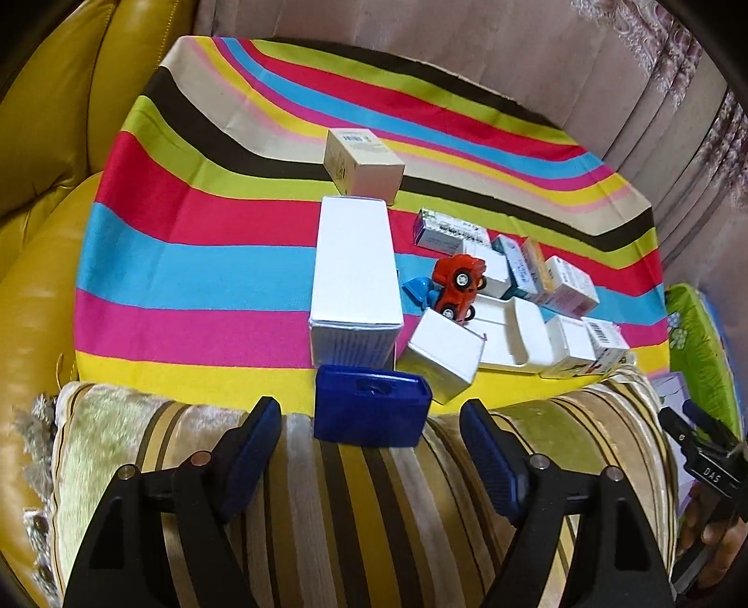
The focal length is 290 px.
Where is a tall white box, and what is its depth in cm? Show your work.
Location: (355, 266)
Endpoints: (313, 281), (398, 284)
Apparent span = √((398 − 313)² + (284 − 281)²) = 85 px
True span ≈ 3.5 cm
Distance from the camera = focal length × true span / apparent span = 290 × 3.5 / 85 = 11.9 cm
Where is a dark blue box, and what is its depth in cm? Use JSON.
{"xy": [371, 407], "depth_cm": 11.3}
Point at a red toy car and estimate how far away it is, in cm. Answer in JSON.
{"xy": [458, 287], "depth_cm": 18.3}
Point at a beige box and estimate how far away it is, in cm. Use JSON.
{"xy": [361, 161], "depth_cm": 22.8}
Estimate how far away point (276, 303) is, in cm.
19.3
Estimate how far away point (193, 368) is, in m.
0.153
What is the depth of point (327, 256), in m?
0.120
